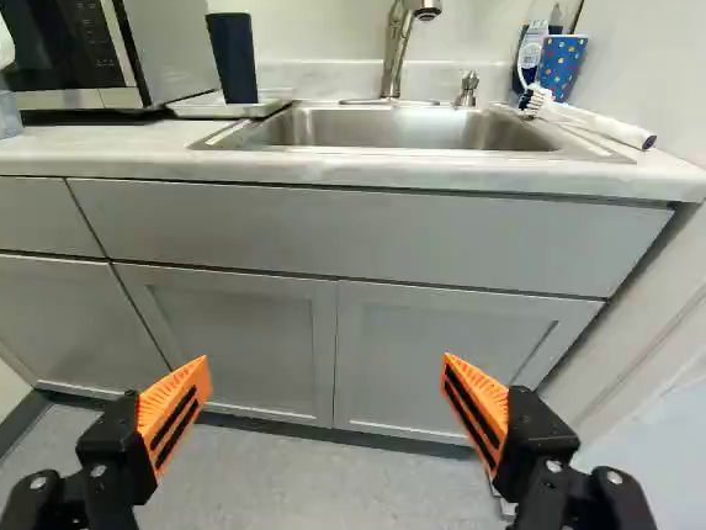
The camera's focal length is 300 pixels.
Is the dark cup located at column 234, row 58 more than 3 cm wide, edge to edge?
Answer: Yes.
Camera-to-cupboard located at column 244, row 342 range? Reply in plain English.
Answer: The range from the camera to the cupboard located at column 244, row 342 is 69.8 cm.
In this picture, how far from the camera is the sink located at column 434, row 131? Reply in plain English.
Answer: Seen from the camera, the sink located at column 434, row 131 lies at a depth of 74.8 cm.
